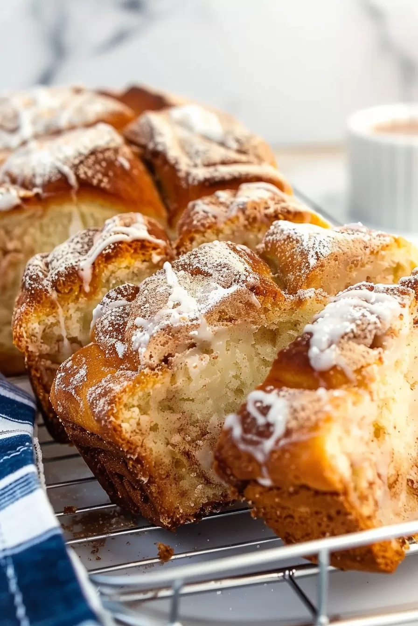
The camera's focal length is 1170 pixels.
For this image, determine the depth of the pull-apart bread segment seen at (173, 377). (Unit: centimeters)
=> About 38.9 cm.
Which of the spot at pixel (276, 330) or the spot at pixel (246, 438) is the shorter distance from the camera?
=> The spot at pixel (246, 438).
Give me the depth of the spot at pixel (6, 450). (Unit: centimeters)
=> About 39.3 cm.
Is the spot at pixel (135, 255) at less than 95 cm from the camera?
=> Yes.
